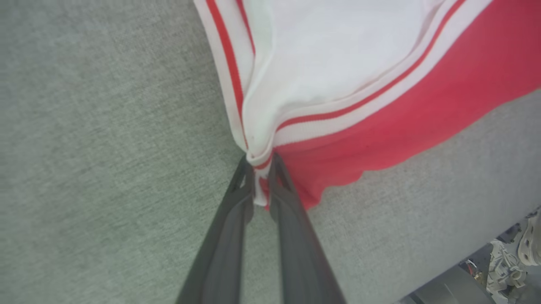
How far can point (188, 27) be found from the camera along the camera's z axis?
3.37 inches

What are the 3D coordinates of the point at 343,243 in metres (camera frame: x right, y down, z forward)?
(0.044, 0.060, 0.124)

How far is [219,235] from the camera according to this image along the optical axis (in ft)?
0.202

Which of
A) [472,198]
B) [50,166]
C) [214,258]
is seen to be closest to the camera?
[214,258]

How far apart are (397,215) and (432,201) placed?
2.7cm

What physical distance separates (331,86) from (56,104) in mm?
122

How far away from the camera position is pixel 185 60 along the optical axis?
0.288 feet

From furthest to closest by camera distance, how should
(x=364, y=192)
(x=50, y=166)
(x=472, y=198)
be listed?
(x=472, y=198) > (x=364, y=192) > (x=50, y=166)

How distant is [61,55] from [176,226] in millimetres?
90

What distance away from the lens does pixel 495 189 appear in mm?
143

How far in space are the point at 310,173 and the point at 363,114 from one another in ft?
0.133

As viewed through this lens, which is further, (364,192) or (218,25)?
(364,192)

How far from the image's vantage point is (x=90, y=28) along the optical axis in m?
0.080

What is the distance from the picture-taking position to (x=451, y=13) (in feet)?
0.325

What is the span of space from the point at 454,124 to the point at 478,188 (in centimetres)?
6.1

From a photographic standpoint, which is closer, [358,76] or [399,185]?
[358,76]

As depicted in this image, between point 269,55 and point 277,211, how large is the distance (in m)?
0.066

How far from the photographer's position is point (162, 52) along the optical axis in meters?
0.086

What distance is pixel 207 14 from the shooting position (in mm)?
85

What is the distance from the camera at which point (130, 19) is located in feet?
0.268

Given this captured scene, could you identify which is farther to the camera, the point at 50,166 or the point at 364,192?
the point at 364,192

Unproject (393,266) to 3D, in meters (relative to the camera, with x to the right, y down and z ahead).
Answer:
(0.086, 0.086, 0.141)

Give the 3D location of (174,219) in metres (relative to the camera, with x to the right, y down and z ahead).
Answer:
(-0.047, 0.037, 0.099)
